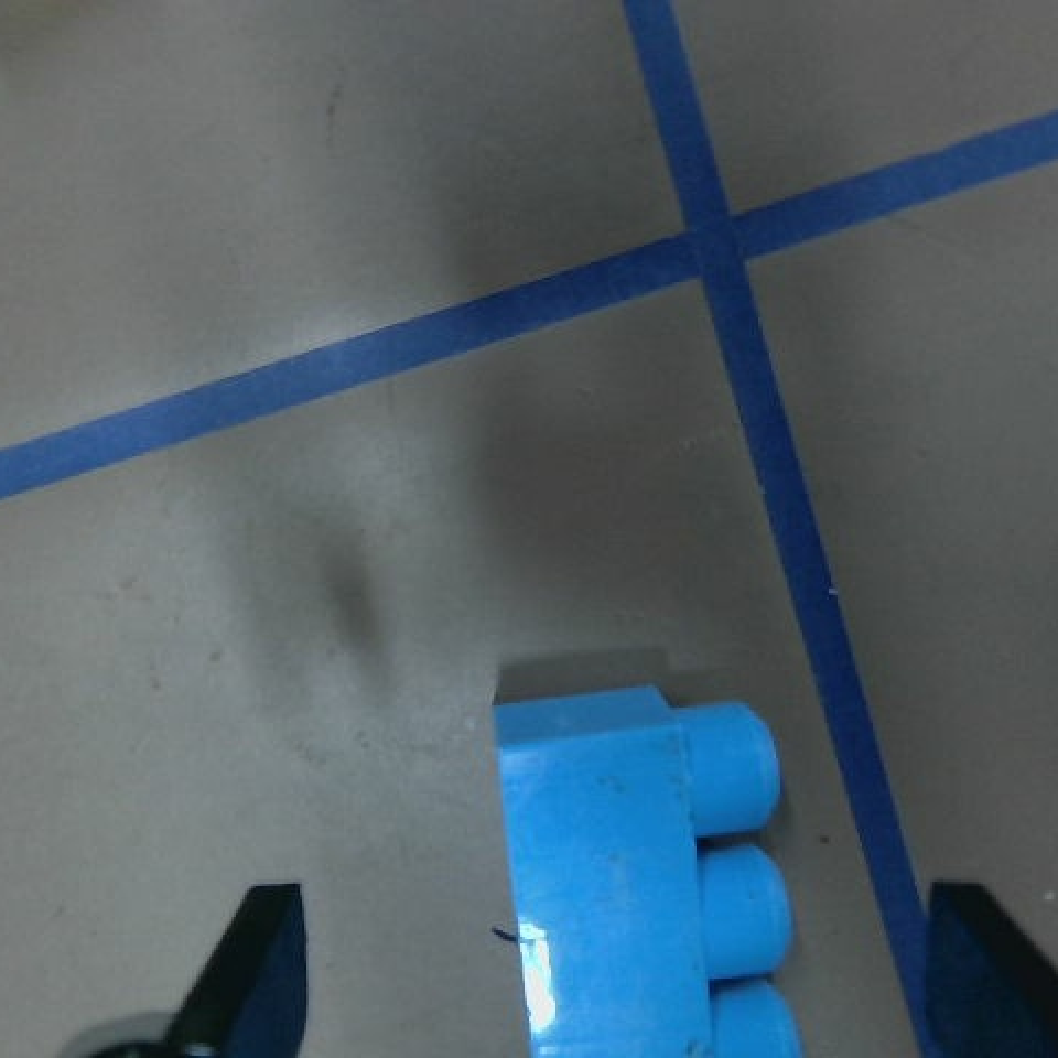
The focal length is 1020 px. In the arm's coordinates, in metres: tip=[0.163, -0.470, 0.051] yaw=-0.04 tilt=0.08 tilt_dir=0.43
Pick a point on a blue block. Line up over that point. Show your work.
Blue block: at (653, 935)
Going straight down, the gripper lands at: (594, 812)
Gap right in the image ≈ 0.012 m
Gap up in the image ≈ -0.026 m
Image right, in the arm's axes = (cos(yaw), sin(yaw)) = (cos(-0.04), sin(-0.04)) = (0.999, -0.040)
Image up, in the arm's axes = (-sin(yaw), cos(yaw)) = (0.040, 0.999)
Move = gap right × image right + gap up × image up = 0.012 × (0.999, -0.040) + (-0.026) × (0.040, 0.999) = (0.011, -0.026) m
Target = tip + move = (0.163, -0.470) + (0.011, -0.026) = (0.174, -0.496) m
Distance to move = √(0.011² + (-0.026)²) = 0.028 m
Already lined up (within 0.02 m)? 0.028 ≥ 0.02, so no
